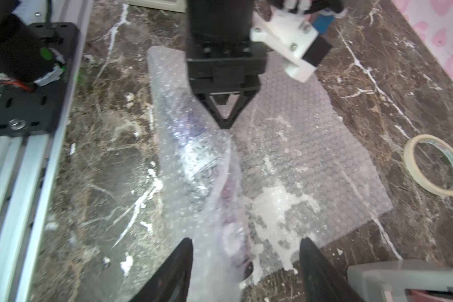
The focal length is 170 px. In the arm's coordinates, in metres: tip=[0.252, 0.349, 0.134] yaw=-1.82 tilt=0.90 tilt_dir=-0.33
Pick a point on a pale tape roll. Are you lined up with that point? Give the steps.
Pale tape roll: at (448, 191)
Going straight down, the gripper lands at: (235, 239)
Gap right in the picture ≈ 0.308 m
Gap up in the picture ≈ 0.061 m
Picture right, in the arm's axes = (cos(yaw), sin(yaw)) = (cos(-1.82), sin(-1.82)) = (-0.247, -0.969)
Picture up, in the arm's axes = (-sin(yaw), cos(yaw)) = (0.969, -0.247)
Move = gap right × picture right + gap up × picture up = 0.308 × (-0.247, -0.969) + 0.061 × (0.969, -0.247) = (-0.017, -0.314) m
Target = tip + move = (0.252, 0.349) + (-0.017, -0.314) = (0.235, 0.035) m
Length of the move = √((-0.017)² + (-0.314)²) = 0.314 m
Lined up (within 0.02 m)? 0.314 ≥ 0.02, so no
